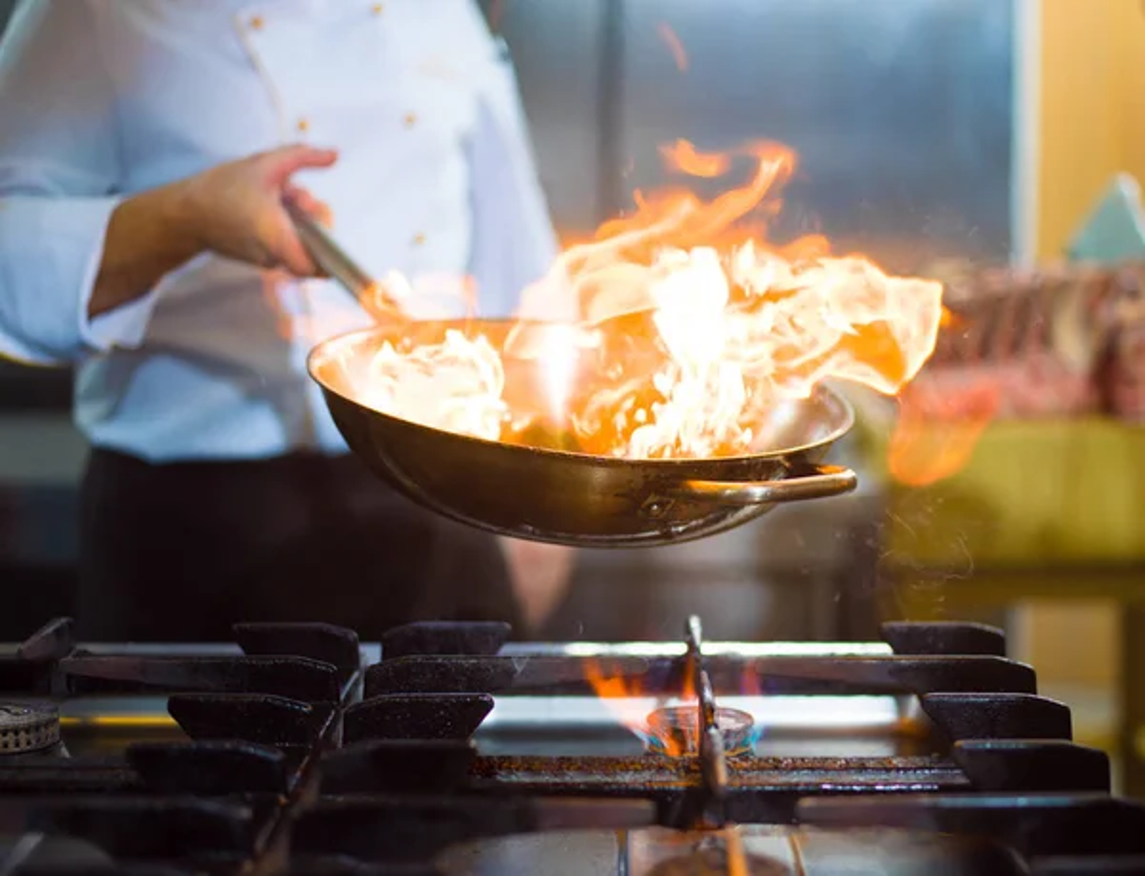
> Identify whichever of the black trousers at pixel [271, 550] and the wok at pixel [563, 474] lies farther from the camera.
The black trousers, it's more distant.
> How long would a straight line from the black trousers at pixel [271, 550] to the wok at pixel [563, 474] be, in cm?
Approximately 34.4 centimetres.
